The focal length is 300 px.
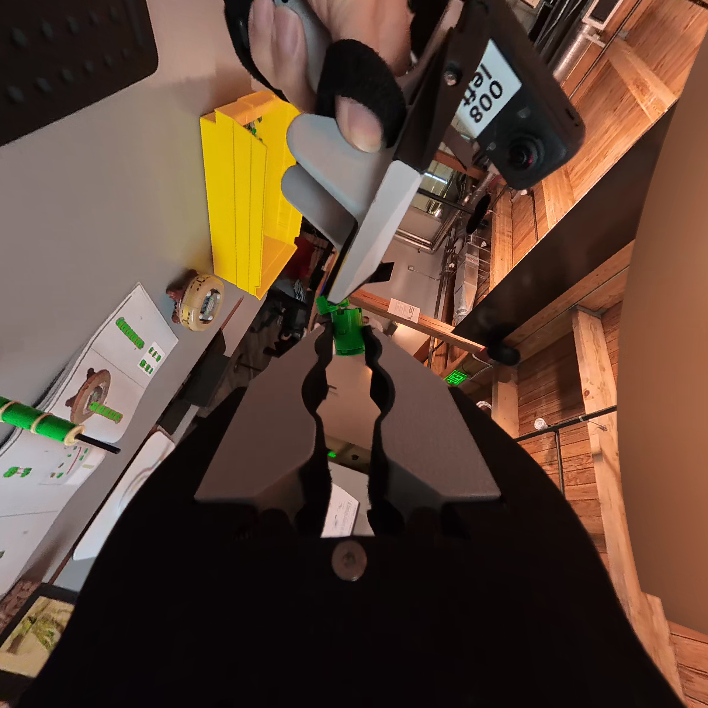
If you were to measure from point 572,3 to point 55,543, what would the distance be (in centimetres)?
777.9

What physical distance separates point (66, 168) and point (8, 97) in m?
0.073

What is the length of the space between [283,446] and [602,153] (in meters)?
5.911

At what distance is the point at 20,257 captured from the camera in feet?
0.819

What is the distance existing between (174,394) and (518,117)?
70.4 centimetres

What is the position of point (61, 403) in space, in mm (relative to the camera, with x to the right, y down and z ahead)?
(-325, 55, 330)

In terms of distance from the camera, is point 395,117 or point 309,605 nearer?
point 309,605

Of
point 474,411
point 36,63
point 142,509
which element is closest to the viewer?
point 142,509

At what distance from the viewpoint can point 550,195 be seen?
4209 mm

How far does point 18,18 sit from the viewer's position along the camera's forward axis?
182 mm

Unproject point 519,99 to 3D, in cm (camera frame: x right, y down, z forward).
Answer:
(9.1, -14.1, 16.5)

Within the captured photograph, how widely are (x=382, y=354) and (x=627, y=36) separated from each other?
771.6 centimetres

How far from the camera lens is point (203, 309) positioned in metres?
0.491

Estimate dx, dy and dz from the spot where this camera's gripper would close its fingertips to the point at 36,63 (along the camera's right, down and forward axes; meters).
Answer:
(-0.209, -0.180, 0.044)

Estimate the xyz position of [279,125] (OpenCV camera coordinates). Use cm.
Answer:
(-13.4, -41.1, 53.5)

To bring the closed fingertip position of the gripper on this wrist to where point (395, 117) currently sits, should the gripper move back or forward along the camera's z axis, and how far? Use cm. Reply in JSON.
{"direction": "back", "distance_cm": 2.7}

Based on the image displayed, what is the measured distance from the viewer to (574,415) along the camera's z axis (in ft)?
9.722

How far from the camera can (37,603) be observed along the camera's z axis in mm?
379

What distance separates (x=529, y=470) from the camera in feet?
0.227

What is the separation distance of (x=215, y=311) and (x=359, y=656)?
56.6 cm

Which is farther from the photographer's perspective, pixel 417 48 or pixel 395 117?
pixel 417 48

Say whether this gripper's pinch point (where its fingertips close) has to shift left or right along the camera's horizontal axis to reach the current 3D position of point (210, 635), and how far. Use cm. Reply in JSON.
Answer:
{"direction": "left", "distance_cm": 1.9}

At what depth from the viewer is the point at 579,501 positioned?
259.9cm

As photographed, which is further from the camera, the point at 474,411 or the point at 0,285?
the point at 0,285

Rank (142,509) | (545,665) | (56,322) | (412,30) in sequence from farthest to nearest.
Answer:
(56,322) > (412,30) > (142,509) > (545,665)

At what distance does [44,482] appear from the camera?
36.3 cm

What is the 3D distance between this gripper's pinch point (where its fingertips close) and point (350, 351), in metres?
0.013
